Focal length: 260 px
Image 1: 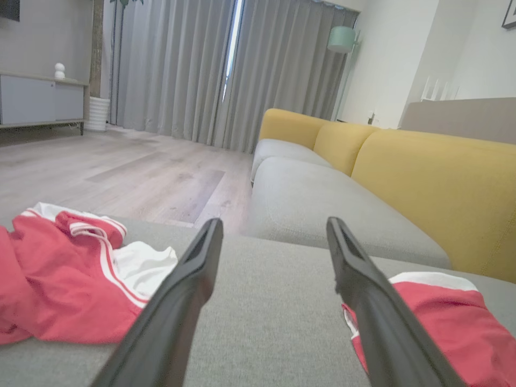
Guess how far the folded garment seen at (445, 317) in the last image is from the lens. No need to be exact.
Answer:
26 cm
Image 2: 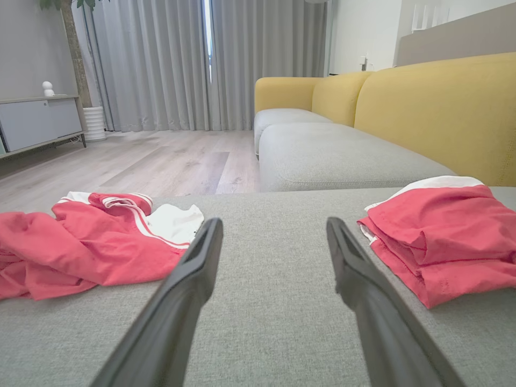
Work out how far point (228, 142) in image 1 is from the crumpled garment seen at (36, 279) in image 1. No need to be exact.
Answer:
363 cm
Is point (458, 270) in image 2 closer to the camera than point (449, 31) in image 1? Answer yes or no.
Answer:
yes
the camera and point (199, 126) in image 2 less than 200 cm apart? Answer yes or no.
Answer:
no
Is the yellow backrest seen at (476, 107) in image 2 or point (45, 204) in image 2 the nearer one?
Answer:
the yellow backrest seen at (476, 107) in image 2
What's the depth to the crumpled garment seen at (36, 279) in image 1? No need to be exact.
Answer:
24 cm
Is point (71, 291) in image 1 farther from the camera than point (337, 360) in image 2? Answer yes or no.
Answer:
yes
